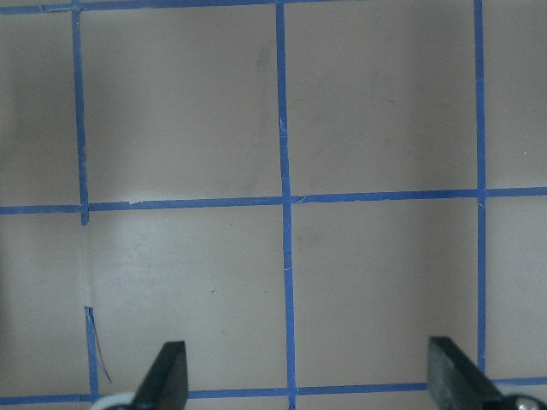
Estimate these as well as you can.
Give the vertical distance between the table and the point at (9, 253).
0.0 inches
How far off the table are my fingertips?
12.8 inches
